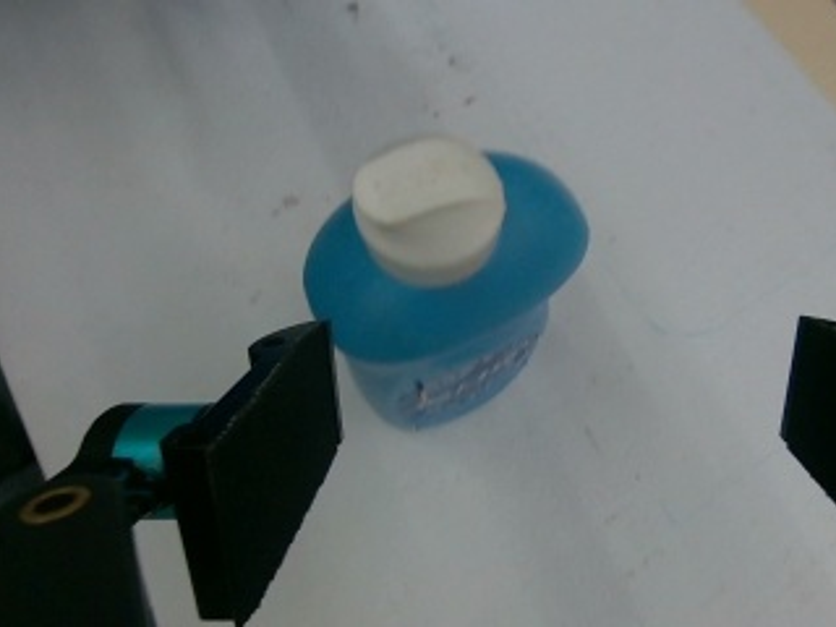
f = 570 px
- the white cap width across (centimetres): 3.1
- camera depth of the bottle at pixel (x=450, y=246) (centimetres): 11.7
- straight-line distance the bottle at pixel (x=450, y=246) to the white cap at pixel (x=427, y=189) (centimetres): 1.2
